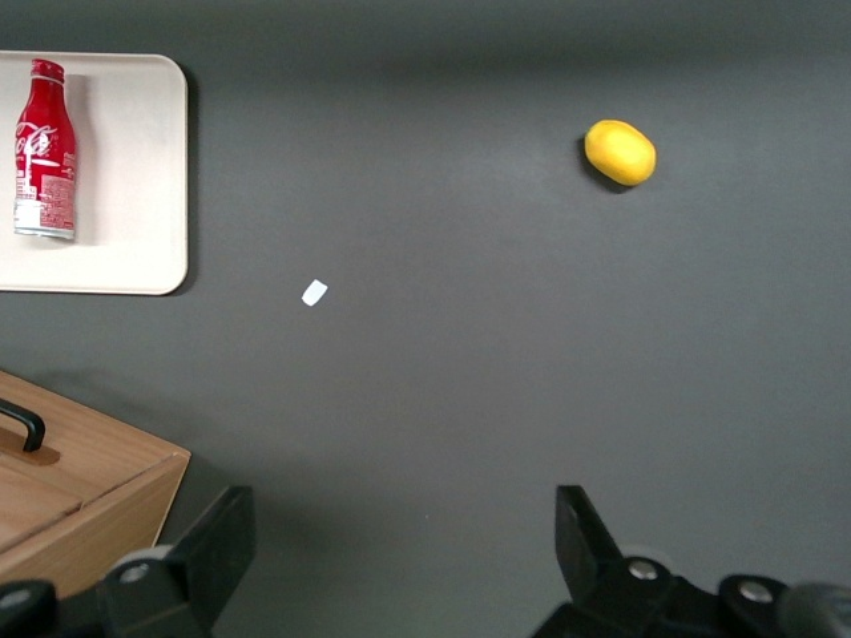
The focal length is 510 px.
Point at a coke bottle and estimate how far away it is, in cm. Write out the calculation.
Pixel: (45, 142)
Opposite edges: (43, 234), (47, 60)
Span in pixels = √((47 - 43)² + (234 - 60)²) = 174 px
Real span ≈ 18.6 cm
Distance from the camera = focal length · real span / span in pixels = 510 · 18.6 / 174 = 54.5 cm
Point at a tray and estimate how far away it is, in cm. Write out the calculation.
Pixel: (125, 100)
Opposite edges: (93, 53), (93, 291)
Span in pixels = 291 - 53 = 238 px
Real span ≈ 27.1 cm
Distance from the camera = focal length · real span / span in pixels = 510 · 27.1 / 238 = 58.1 cm
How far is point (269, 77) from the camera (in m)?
0.58
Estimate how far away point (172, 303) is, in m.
0.59
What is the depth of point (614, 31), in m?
0.58
